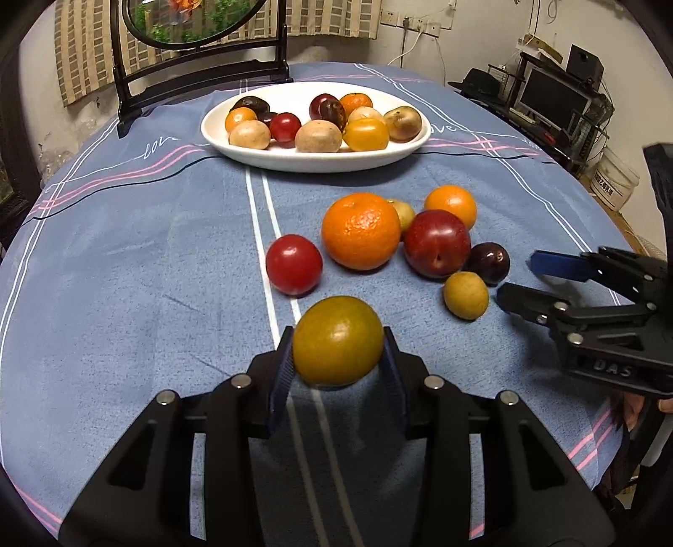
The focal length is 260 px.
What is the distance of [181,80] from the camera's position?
0.345 meters

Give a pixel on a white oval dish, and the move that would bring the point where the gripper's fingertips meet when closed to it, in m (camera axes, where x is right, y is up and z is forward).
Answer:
[316,162], offset (-0.015, 0.112, 0.050)

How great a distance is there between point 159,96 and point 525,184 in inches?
25.39

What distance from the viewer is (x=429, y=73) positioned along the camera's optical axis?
3.335 feet

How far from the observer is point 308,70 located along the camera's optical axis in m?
0.493

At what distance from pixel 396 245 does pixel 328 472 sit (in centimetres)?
12.2

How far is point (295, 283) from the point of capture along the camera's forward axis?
0.129 meters

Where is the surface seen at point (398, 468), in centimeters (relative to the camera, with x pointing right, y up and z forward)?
(2.8, -9.1, 8.8)

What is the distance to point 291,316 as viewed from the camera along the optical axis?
13.4 centimetres

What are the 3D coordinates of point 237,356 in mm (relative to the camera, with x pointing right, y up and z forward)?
(-49, -45, 117)

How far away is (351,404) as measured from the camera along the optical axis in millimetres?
108

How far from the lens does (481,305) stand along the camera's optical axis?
0.125m

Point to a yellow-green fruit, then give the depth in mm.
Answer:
(337,340), 95 mm

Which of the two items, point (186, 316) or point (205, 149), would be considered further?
point (205, 149)

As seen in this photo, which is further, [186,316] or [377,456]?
[186,316]

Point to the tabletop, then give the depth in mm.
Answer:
(126,261), 144 mm

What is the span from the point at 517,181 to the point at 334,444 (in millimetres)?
331

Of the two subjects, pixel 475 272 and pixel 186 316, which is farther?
pixel 475 272

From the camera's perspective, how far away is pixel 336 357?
94 millimetres

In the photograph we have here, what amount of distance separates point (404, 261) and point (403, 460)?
115 millimetres
